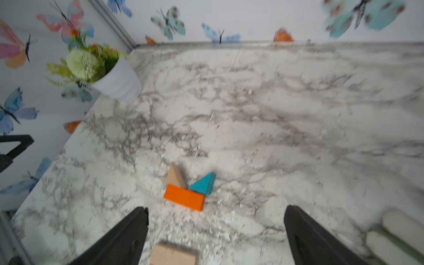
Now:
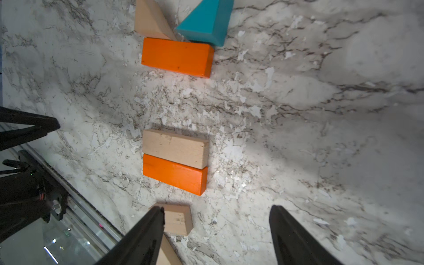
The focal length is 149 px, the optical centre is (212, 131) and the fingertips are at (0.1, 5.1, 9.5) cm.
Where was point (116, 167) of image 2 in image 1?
out of view
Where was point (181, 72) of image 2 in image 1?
[186, 206]
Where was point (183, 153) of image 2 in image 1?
out of view
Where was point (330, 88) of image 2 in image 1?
[261, 226]
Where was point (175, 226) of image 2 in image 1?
out of view
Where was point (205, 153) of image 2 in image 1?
out of view
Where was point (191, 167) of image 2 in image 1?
out of view
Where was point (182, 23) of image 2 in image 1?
[192, 185]
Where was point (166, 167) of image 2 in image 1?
out of view
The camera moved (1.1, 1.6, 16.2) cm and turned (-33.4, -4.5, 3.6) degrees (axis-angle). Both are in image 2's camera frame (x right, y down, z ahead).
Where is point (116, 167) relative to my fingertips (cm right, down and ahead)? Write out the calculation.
Same point in image 1: out of view, so can't triangulate
Estimated depth ≈ 24.3 cm
Right of the camera ≈ -15.8 cm
Down from the camera ≈ 5.4 cm
Offset = (right, down, depth) - fingertips = (-15.8, 5.4, 24.3) - (0.1, 5.1, 9.5) = (-15.9, 0.3, 14.8) cm
Between the fingers? no
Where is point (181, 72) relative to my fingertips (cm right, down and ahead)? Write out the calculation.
Same point in image 1: (186, 206)
Lens distortion: small, but non-square pixels can throw off triangulation
Estimated depth ≈ 16.1 cm
Right of the camera ≈ -3.4 cm
Down from the camera ≈ -6.0 cm
Offset = (right, down, depth) - fingertips = (-3.4, -6.0, 16.1) - (0.1, 5.1, 9.5) = (-3.5, -11.1, 6.6) cm
Between the fingers? no
